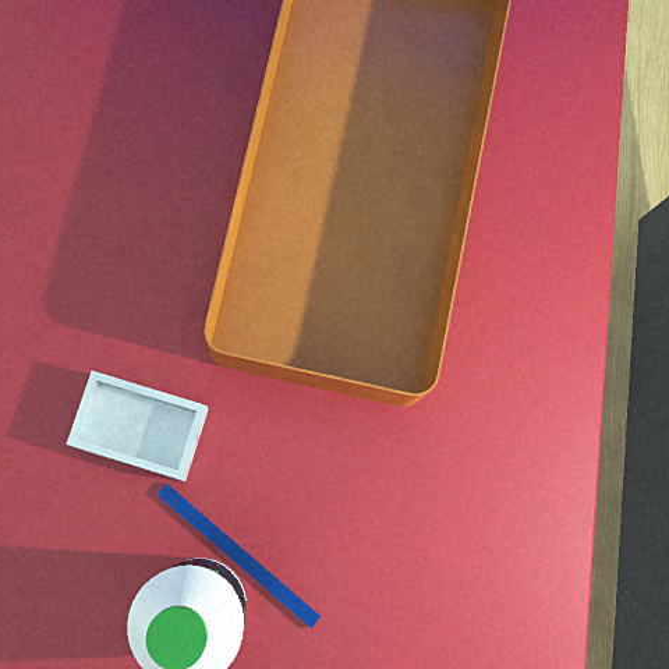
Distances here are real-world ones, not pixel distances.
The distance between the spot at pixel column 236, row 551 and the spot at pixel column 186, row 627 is 19.6 cm.
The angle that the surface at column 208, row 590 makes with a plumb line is 26 degrees.
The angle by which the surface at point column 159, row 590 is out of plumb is 26 degrees.
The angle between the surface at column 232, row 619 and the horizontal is 64 degrees.
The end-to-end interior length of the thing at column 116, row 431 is 7.3 cm.
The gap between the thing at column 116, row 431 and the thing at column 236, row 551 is 0.5 cm.
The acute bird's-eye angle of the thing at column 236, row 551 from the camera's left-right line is 39 degrees.
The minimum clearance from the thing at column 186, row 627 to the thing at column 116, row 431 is 5.3 cm.
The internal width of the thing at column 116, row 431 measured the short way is 4.3 cm.
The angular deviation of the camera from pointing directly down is 12 degrees.
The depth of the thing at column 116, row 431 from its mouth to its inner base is 1.8 cm.
